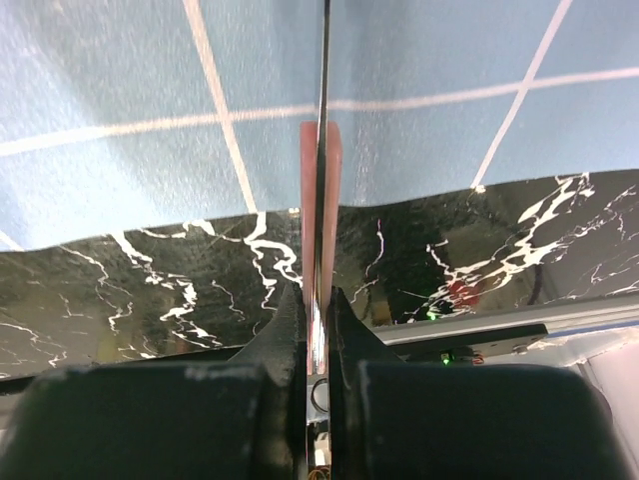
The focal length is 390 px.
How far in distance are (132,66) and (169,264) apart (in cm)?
9.7

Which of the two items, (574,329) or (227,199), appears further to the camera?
(574,329)

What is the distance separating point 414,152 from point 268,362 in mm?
81

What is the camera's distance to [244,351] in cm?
8.8

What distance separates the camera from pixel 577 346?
46.3 cm

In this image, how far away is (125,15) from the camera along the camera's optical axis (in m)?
0.077

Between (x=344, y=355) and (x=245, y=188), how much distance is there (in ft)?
0.226

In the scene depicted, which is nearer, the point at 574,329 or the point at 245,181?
the point at 245,181

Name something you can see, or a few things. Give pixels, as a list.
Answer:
- thin utensil (321, 200)

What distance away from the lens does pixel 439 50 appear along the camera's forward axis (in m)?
0.094

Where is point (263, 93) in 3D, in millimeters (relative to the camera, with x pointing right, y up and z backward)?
(-15, 38, -98)

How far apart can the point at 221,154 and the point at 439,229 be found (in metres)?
0.104

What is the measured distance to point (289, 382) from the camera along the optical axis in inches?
2.78

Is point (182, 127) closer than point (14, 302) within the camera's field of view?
Yes

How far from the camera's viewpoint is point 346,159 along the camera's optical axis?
0.124 meters

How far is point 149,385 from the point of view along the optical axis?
3.4 centimetres

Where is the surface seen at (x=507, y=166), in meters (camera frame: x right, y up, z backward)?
(0.066, 0.028, -0.140)

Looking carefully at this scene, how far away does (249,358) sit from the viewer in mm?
82
